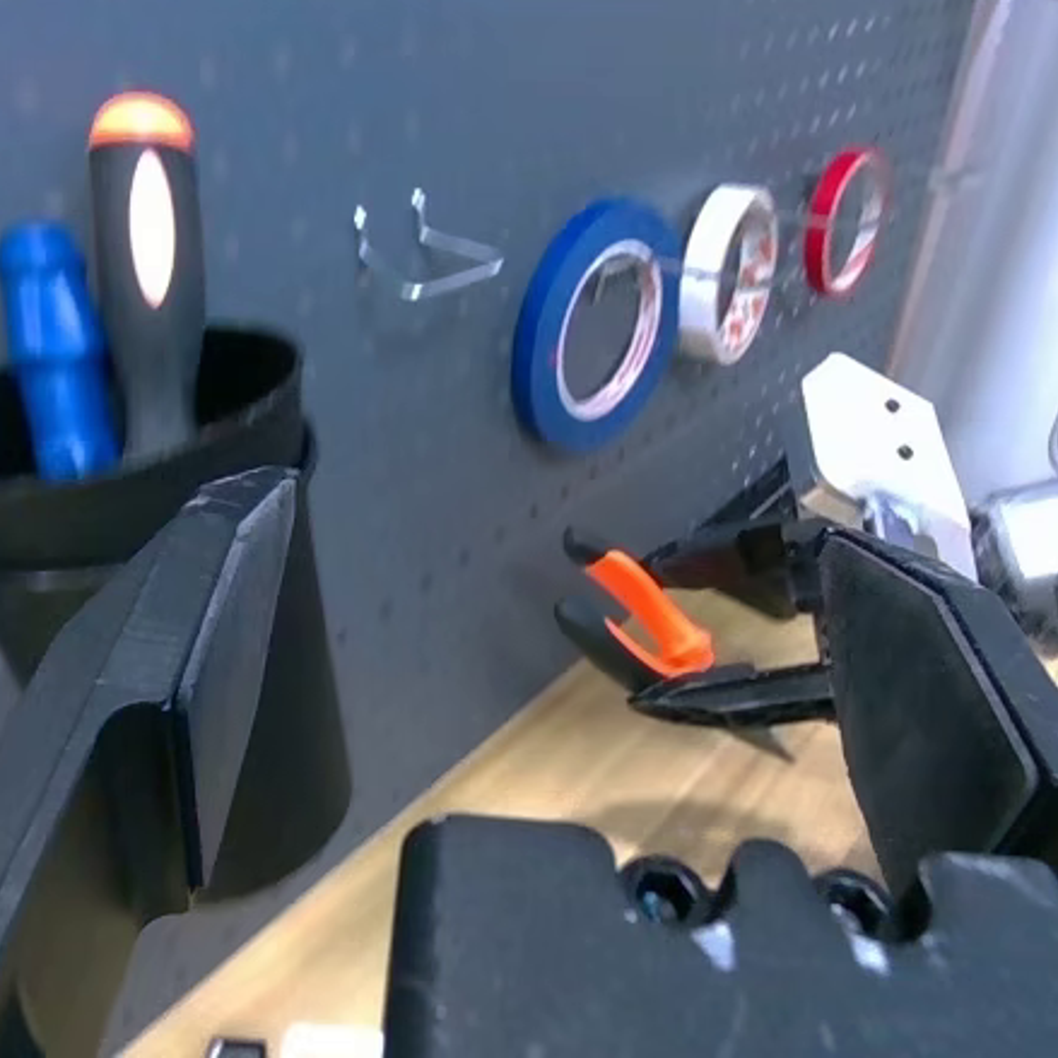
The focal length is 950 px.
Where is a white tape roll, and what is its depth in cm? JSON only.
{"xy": [736, 215], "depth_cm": 45.2}
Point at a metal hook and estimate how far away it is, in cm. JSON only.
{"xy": [490, 261], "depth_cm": 36.0}
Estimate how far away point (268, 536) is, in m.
0.112
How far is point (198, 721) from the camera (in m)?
0.086
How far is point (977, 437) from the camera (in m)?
0.990
